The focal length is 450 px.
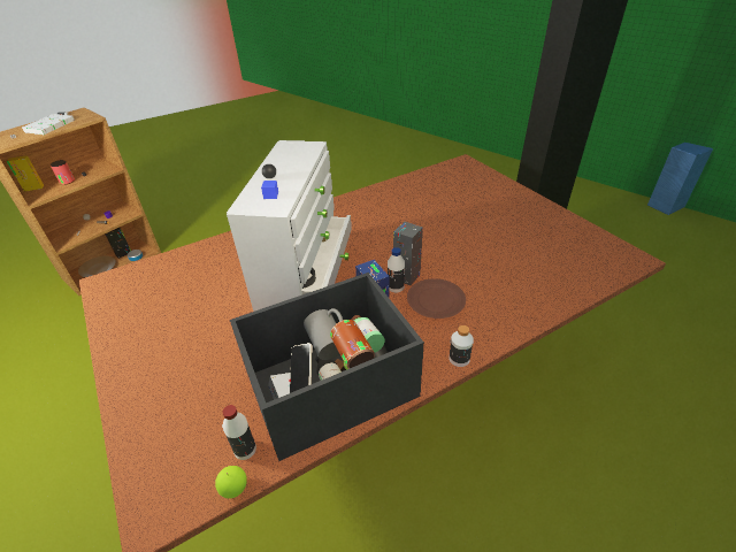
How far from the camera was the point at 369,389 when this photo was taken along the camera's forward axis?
1.089m

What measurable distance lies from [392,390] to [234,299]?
2.271 feet

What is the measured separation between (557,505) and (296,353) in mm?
1168

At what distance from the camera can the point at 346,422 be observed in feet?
3.702

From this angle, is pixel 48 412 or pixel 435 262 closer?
pixel 435 262

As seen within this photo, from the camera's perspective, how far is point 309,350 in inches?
45.68

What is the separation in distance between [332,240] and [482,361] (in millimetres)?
667

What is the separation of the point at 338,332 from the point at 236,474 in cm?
39.0

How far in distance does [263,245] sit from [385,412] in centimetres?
55.0

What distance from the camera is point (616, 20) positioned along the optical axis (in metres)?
2.039

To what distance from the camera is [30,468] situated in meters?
1.808

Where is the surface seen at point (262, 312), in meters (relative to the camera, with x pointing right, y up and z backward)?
(-0.276, -0.095, -1.178)

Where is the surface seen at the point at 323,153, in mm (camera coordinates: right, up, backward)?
(-147, 408, -1498)

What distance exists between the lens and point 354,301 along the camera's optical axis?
1.314 m

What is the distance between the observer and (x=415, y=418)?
6.315 ft

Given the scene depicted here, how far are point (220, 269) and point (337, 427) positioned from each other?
82.8 cm

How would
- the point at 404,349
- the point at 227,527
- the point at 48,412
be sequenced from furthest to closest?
the point at 48,412, the point at 227,527, the point at 404,349

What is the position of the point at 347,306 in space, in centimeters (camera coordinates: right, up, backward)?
(-5.9, -8.9, -131.2)

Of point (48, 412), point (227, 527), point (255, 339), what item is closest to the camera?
point (255, 339)

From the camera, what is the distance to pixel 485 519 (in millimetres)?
1605

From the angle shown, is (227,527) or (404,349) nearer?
(404,349)

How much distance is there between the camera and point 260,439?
1138mm

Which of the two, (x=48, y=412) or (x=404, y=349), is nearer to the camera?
(x=404, y=349)
